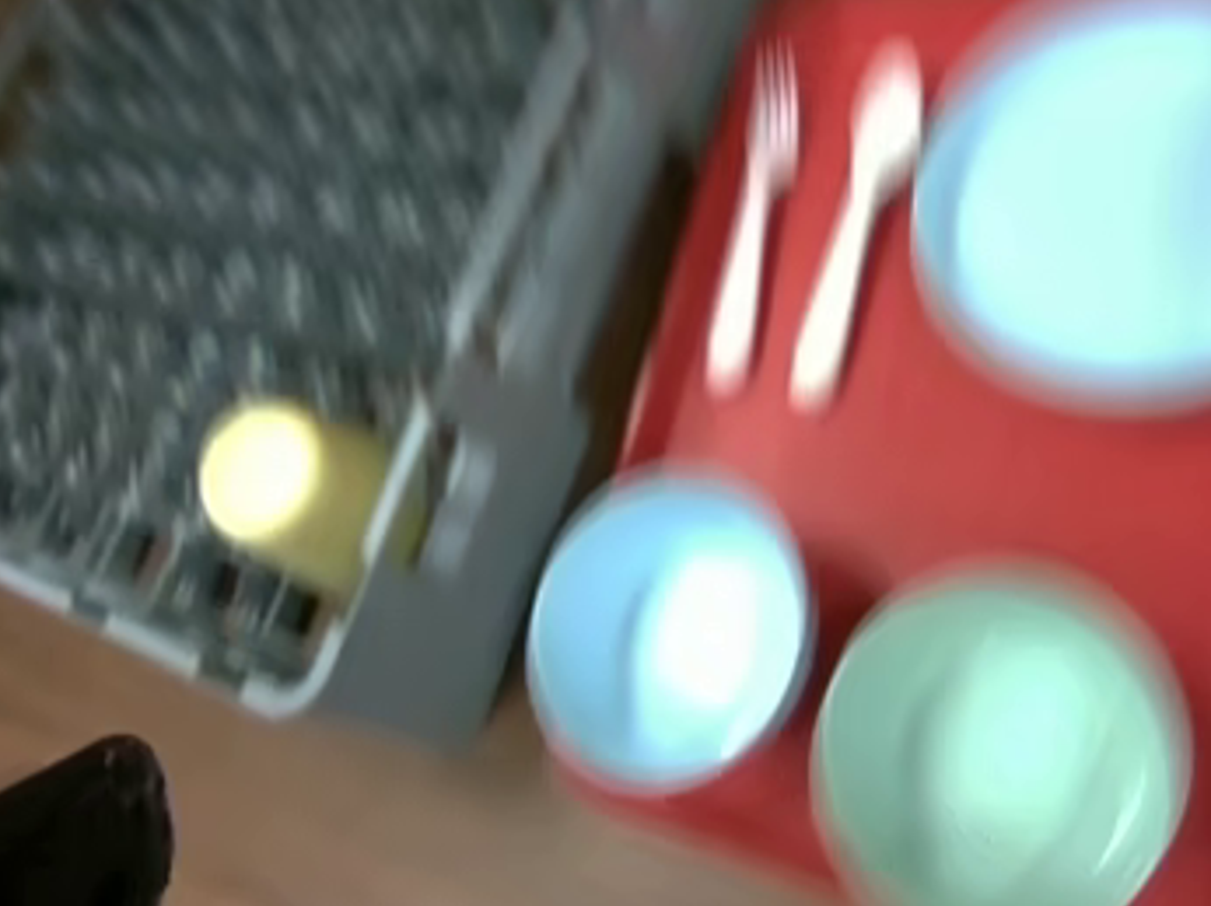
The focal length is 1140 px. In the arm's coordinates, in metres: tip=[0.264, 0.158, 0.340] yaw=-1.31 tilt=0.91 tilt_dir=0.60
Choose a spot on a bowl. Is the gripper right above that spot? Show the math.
Bowl: at (1006, 715)
Going straight down, the gripper lands at: (1107, 853)
Offset right in the image ≈ -0.031 m
Offset up in the image ≈ 0.048 m
Image right, in the arm's axes = (cos(yaw), sin(yaw)) = (cos(-1.31), sin(-1.31)) = (0.258, -0.966)
Image up, in the arm's axes = (-sin(yaw), cos(yaw)) = (0.966, 0.258)
Move = offset right * image right + offset up * image up = -0.031 * (0.258, -0.966) + 0.048 * (0.966, 0.258) = (0.038, 0.042) m
New position = tip + move = (0.264, 0.158) + (0.038, 0.042) = (0.302, 0.200) m
Length of the move = sqrt(0.038^2 + 0.042^2) = 0.057 m
Lined up (within 0.02 m)? 0.057 >= 0.02, so no
